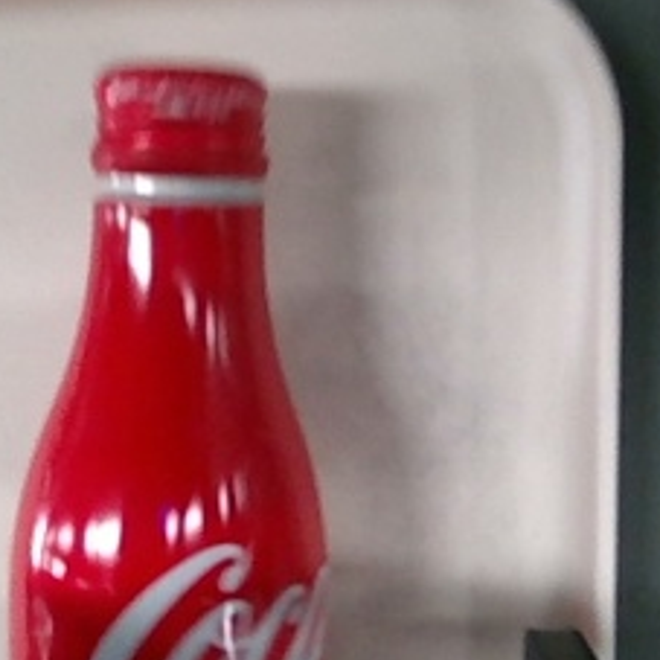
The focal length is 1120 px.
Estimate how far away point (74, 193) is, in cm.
22.2
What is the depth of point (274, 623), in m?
0.172
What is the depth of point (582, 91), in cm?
19.9
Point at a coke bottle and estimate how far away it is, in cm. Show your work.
Position in the image: (170, 553)
Edges: (18, 513), (318, 513)
Size in pixels = 318 - 18 = 300 px
Real size ~ 4.8 cm
Depth = focal length * real size / size in pixels = 1120 * 4.8 / 300 = 17.9 cm
